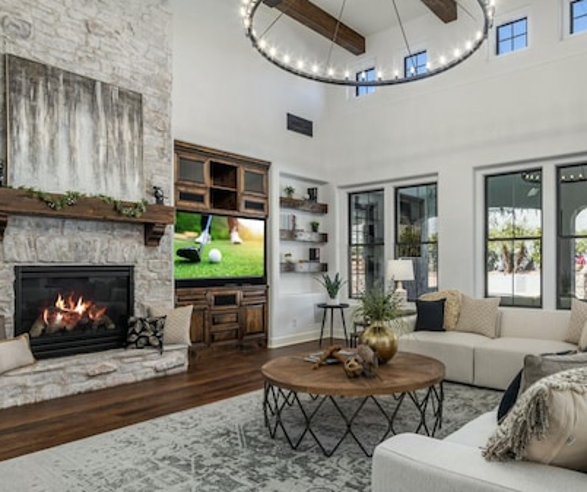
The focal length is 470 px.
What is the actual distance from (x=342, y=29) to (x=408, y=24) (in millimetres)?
1038

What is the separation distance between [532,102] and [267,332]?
4.86 metres

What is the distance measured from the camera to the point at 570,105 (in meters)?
5.26

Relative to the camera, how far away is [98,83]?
5.47 metres

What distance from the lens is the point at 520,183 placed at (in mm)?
5876

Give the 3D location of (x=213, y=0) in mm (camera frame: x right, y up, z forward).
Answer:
(-1044, 3372, 6734)

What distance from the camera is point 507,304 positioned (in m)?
5.96

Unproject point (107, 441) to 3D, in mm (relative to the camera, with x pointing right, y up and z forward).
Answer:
(-1238, -1333, 3386)

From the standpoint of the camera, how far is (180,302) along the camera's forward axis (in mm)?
6308

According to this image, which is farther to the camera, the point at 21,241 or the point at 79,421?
the point at 21,241

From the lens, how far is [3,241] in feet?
15.9

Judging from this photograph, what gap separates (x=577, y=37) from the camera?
5266mm

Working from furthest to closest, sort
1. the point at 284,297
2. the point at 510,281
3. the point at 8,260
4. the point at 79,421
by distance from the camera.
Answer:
the point at 284,297 → the point at 510,281 → the point at 8,260 → the point at 79,421

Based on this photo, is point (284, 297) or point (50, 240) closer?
point (50, 240)

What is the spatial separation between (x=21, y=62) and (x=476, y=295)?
5.75m

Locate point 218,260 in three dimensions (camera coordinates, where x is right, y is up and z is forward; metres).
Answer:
(-1.00, -0.21, 6.76)

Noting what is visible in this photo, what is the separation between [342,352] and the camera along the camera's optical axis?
3.43 m

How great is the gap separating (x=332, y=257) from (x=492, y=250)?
2897mm

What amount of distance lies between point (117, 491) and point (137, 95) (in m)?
4.44

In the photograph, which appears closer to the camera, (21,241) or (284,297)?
(21,241)

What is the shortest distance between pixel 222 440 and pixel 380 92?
5912mm

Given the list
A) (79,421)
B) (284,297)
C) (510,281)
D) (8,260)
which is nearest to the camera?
(79,421)

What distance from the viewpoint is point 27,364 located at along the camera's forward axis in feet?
15.2
